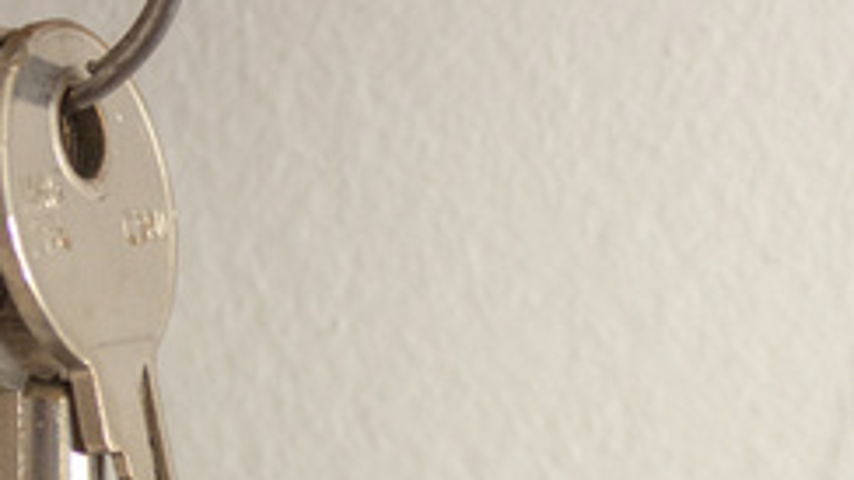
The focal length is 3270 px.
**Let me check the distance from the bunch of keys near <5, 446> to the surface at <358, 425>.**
roughly 77 mm

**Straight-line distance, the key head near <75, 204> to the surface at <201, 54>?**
roughly 76 mm

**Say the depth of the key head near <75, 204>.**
roughly 221 mm

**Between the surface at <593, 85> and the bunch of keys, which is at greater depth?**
the surface at <593, 85>

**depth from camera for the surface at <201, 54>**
roughly 296 mm

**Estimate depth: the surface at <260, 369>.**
roughly 297 mm

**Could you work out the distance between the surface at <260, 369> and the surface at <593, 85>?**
roughly 40 mm

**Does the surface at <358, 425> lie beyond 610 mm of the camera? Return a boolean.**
false

